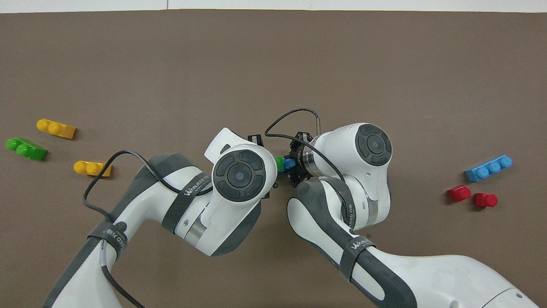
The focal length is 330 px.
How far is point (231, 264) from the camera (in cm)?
82.5
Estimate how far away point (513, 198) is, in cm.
84.4
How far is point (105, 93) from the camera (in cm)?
88.0
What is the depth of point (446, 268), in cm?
40.1
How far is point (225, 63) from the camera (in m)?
0.887
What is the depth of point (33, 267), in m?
0.818
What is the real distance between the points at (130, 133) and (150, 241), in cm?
27.9
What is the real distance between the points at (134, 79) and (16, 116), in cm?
32.3
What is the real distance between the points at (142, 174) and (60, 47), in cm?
67.6
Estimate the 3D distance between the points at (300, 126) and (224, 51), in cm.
28.6
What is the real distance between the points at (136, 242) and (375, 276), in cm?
65.4
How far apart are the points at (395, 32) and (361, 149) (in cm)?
51.4
